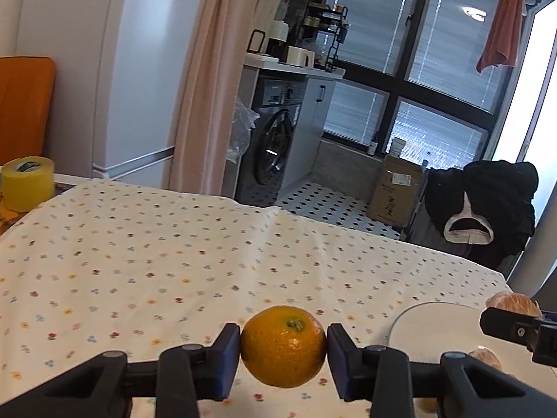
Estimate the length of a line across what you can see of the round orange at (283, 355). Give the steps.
Actual size: about 3.4 cm
Endpoints: (283, 305), (283, 387)
Apparent size = 387 - 305 = 82 px
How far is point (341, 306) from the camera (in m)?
0.374
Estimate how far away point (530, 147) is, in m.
1.536
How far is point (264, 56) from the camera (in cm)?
146.9
